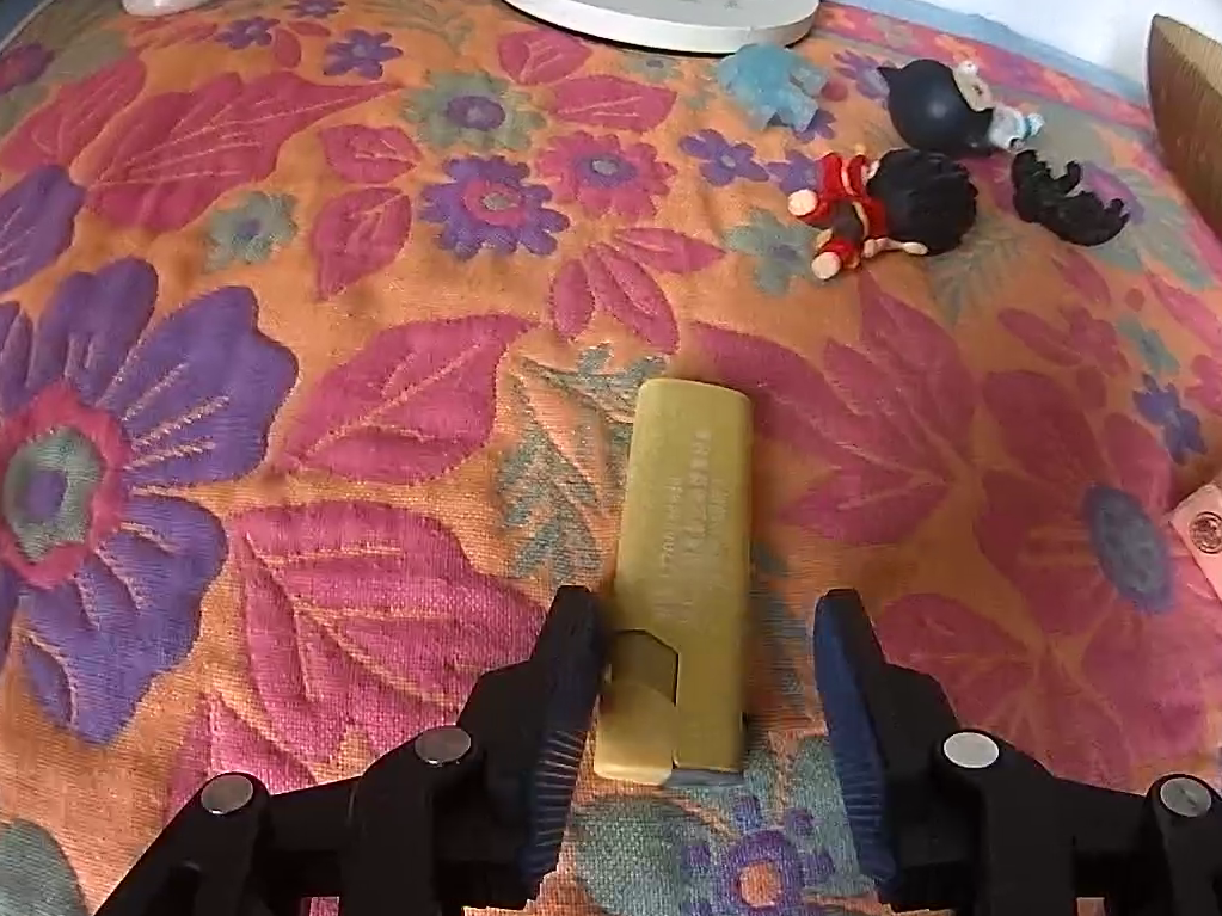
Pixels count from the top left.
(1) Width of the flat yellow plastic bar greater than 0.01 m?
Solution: Yes
